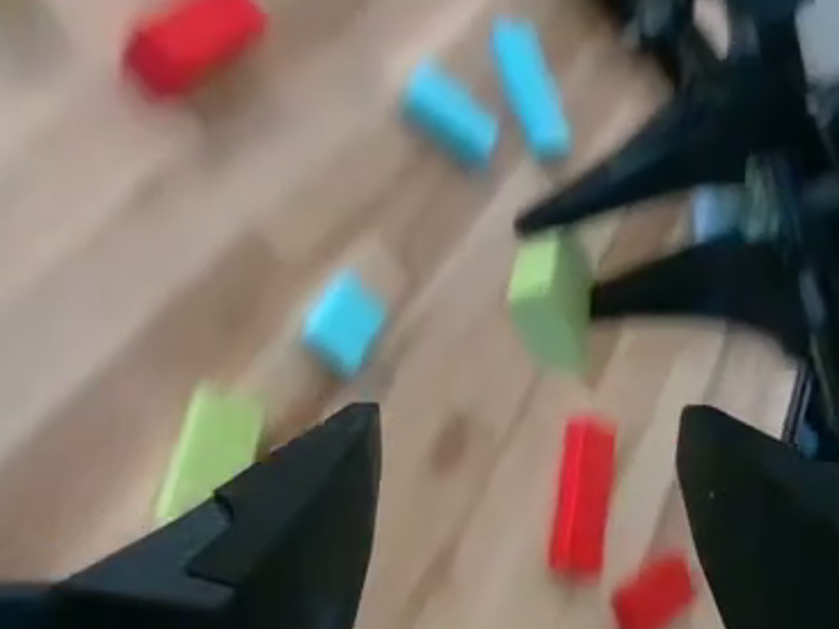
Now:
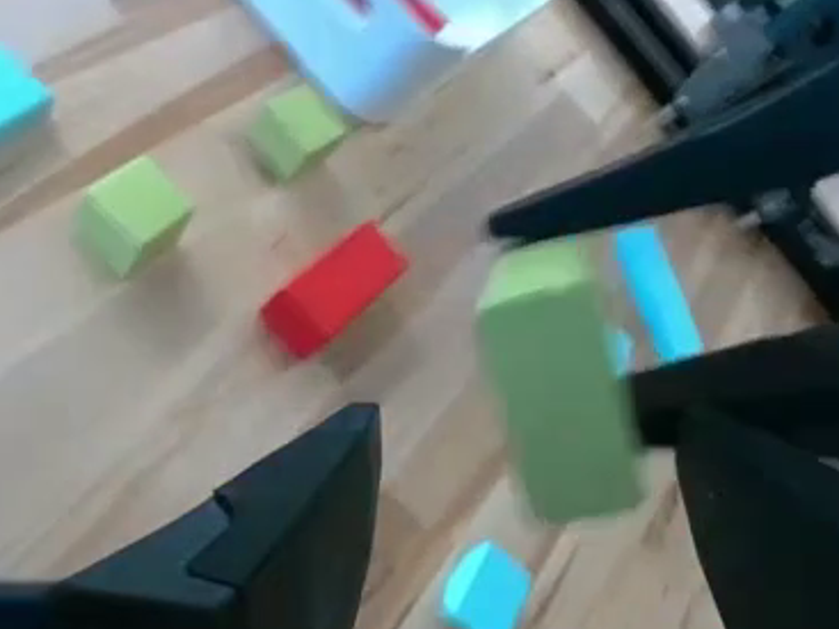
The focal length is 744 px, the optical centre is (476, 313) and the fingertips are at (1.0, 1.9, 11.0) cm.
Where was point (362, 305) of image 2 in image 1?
[226, 55]
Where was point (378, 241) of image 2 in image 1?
out of view
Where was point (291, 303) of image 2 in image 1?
[151, 45]
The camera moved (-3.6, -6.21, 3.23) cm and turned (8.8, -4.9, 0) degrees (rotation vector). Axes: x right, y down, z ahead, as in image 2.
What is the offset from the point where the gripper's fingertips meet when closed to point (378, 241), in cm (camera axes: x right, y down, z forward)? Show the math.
Match in image 1: out of view, so can't triangulate
Depth by eye ≈ 33.3 cm
Right of the camera = (x − centre x) × depth / focal length = (378 − 476) × 33.3 / 744 = -4.4 cm
Down from the camera = (y − centre y) × depth / focal length = (241 − 313) × 33.3 / 744 = -3.2 cm
From the fingertips = (right, down, depth) − fingertips = (-4.4, -3.2, 33.3) − (1.0, 1.9, 11.0) = (-5.4, -5.1, 22.3) cm
Between the fingers? no
